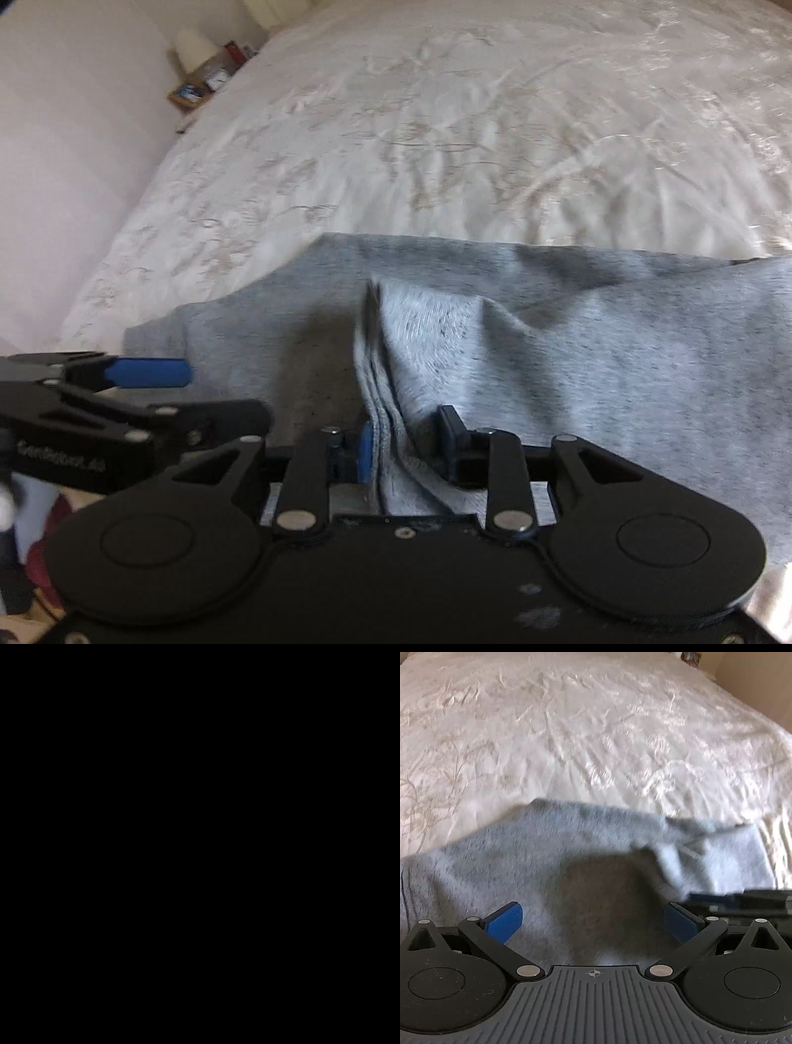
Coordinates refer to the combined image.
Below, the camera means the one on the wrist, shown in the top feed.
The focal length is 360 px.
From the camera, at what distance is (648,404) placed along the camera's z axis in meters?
0.137

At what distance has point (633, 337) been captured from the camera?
15.0cm

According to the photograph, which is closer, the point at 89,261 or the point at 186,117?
the point at 89,261

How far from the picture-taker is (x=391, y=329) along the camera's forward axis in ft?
0.502

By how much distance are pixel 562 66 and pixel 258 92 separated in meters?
0.721

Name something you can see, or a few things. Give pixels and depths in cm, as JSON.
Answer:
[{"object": "grey pants", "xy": [568, 357], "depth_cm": 15.4}]

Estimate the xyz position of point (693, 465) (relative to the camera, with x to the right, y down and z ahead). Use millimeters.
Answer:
(129, 61, 116)

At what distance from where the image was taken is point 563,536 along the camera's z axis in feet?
0.162

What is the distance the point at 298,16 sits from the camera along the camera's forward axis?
123.3cm

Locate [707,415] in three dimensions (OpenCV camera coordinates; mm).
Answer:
(141, 41, 122)

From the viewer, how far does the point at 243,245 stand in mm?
347

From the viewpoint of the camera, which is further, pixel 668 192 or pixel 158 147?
pixel 158 147

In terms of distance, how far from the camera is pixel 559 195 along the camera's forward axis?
0.223 metres

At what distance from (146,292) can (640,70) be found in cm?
66.4

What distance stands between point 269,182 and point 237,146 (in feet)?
0.774

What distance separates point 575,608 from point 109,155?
1857mm

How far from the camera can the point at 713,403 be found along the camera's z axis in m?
0.123

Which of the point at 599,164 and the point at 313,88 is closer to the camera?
the point at 599,164
